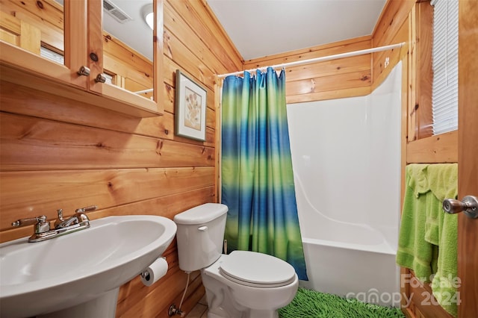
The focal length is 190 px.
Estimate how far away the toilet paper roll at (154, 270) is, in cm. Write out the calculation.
Endpoints: (142, 282), (167, 261)
Physical size: about 14.6 cm
Size in the image = sqrt((167 - 142)^2 + (282 - 261)^2) = 33 px
Distance from the camera = focal length * physical size / size in the image = 190 * 14.6 / 33 = 84.1 cm
